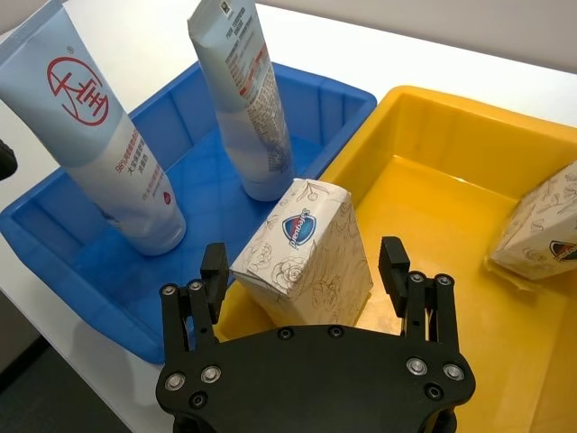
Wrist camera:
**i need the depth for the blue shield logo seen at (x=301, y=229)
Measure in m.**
0.16 m.

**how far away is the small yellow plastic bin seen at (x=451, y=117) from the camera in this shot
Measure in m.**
0.26 m.

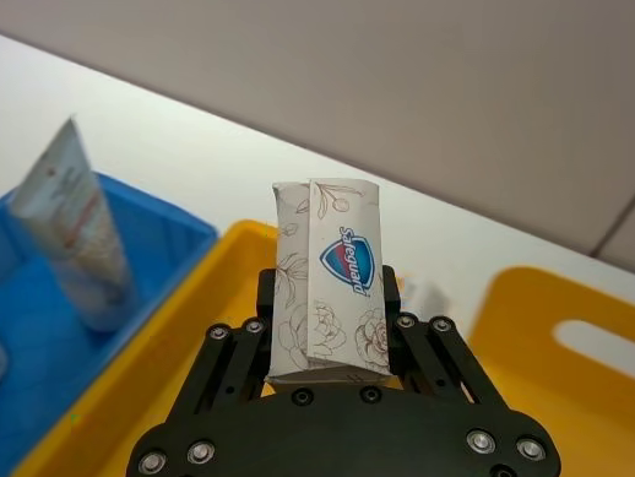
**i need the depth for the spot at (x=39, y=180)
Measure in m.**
0.25 m.

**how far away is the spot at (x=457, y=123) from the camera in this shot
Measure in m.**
0.46 m.

